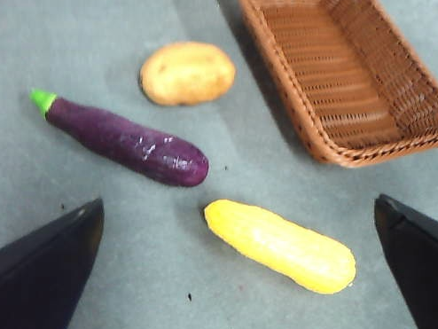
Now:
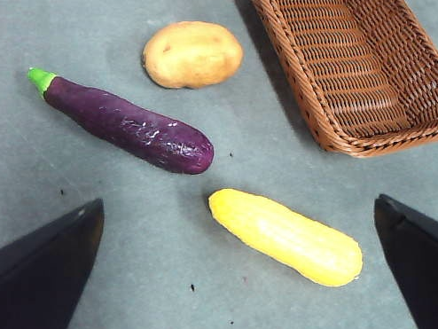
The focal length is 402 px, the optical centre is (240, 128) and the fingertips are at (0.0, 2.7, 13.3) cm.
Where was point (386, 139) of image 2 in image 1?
[375, 149]
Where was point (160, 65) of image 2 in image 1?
[156, 84]
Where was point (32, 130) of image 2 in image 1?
[34, 148]
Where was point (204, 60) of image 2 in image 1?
[198, 79]
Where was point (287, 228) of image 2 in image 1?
[281, 237]
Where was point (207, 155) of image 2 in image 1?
[202, 168]
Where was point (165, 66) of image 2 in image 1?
[161, 84]
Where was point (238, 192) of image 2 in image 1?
[232, 203]
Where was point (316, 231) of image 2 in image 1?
[309, 240]
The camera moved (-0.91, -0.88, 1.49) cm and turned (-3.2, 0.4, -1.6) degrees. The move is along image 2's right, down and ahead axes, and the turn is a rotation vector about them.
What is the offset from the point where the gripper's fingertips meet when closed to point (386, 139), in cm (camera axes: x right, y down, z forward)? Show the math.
Same point in image 1: (375, 149)
Lens distortion: small
With the camera's turn undone = (375, 149) rotated by (3.2, -0.4, 1.6) degrees = (371, 130)
Parallax in x = 371 - 386 = -15 px
Pixels from centre = 371 - 240 = 131 px
Depth = (focal length * move right - pixels from centre * move ahead) / parallax = (402 * (-0.91) - 131 * 1.49) / (-15) = (-365.82 - 195.19) / (-15) = -561.01 / (-15) = 37.4 cm
Right of the camera = (x - centre x) * depth / focal length = (386 - 240) * 37.4 / 402 = 13.6 cm
Down from the camera = (y - centre y) * depth / focal length = (139 - 128) * 37.4 / 402 = 1.0 cm
Offset = (right, down, depth) - fingertips = (13.6, 1.0, 37.4) - (0.0, 2.7, 13.3) = (13.6, -1.7, 24.1) cm
Would closing now pinch that exact spot? no
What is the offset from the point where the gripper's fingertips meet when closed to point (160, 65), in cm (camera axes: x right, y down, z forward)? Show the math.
Same point in image 1: (156, 84)
Lens distortion: small
With the camera's turn undone = (156, 84) rotated by (3.2, -0.4, 1.6) degrees = (154, 59)
Parallax in x = 154 - 160 = -6 px, too small to triangulate
Depth ~ 36.7 cm
Right of the camera = (x - centre x) * depth / focal length = (160 - 240) * 36.7 / 402 = -7.3 cm
Down from the camera = (y - centre y) * depth / focal length = (65 - 128) * 36.7 / 402 = -5.8 cm
Offset = (right, down, depth) - fingertips = (-7.3, -5.8, 36.7) - (0.0, 2.7, 13.3) = (-7.3, -8.5, 23.4) cm
Would closing now pinch that exact spot? no
